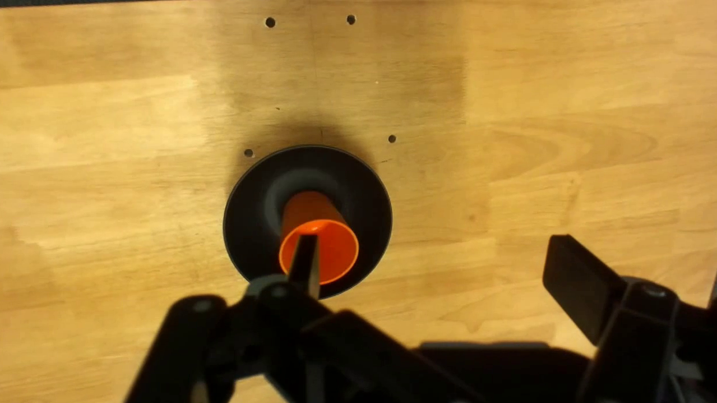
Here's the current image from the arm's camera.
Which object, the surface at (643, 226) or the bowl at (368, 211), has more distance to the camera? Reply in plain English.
Comparing the bowl at (368, 211) and the surface at (643, 226), the more distant object is the surface at (643, 226).
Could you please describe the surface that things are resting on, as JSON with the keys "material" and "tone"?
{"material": "wood", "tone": "light yellowish brown"}
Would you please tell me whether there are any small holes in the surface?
Yes, there are.
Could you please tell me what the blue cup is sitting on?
The cup is actually orange rather than blue, and it's sitting on a round black dish.
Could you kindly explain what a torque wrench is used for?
A torque wrench is used to tighten nuts and bolts to a specific, controlled tightness.
